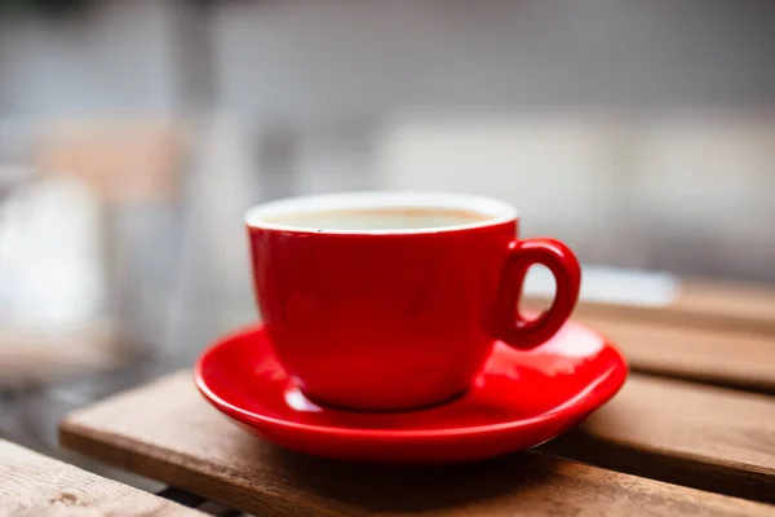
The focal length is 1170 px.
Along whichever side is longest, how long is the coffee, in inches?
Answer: 3.2 inches
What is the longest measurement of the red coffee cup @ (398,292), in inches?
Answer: 4.0 inches
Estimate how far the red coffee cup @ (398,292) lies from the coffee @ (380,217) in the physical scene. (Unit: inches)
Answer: 2.7 inches
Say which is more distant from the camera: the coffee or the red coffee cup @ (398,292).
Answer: the coffee
